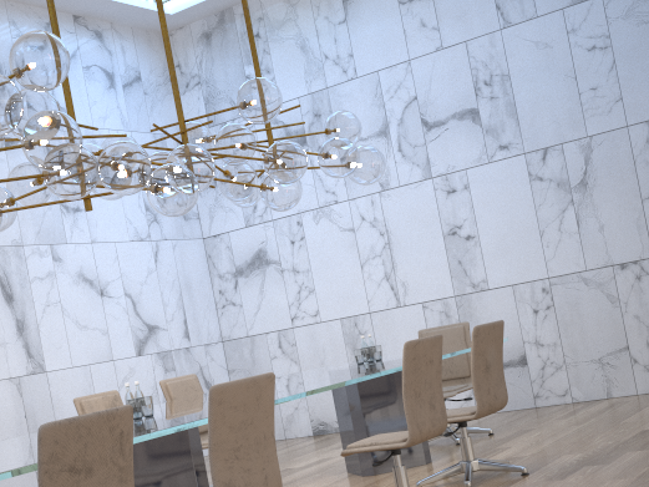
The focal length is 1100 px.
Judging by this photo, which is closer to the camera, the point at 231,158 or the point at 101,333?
the point at 231,158

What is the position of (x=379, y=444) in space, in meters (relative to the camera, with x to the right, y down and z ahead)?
(0.31, 1.14, 6.24)

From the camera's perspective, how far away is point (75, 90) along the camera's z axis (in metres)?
11.7

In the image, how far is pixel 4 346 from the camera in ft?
32.9

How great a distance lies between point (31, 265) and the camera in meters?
10.6

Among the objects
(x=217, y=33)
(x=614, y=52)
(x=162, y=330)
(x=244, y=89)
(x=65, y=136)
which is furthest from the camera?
(x=217, y=33)

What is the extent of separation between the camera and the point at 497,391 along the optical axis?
7184mm

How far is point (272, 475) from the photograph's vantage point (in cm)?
482

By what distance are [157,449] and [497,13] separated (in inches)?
271

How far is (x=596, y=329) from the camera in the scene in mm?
10889

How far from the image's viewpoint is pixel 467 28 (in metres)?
11.5

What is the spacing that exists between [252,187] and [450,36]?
4.65 meters

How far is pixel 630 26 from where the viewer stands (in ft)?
35.1

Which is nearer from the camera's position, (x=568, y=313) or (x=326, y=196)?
(x=568, y=313)

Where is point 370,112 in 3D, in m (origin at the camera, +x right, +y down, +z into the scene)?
(0.48, -1.38, 12.03)

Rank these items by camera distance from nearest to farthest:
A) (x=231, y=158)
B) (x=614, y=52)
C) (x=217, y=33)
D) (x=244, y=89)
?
(x=244, y=89) → (x=231, y=158) → (x=614, y=52) → (x=217, y=33)

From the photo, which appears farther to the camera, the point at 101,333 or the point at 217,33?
the point at 217,33

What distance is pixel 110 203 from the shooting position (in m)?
11.8

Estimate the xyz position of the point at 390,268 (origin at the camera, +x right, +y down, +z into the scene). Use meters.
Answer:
(0.70, 0.27, 11.95)

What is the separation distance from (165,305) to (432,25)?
4.13 m

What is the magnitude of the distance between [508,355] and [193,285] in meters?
3.74

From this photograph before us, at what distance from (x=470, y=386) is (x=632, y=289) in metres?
2.11

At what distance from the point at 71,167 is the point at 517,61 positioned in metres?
6.78
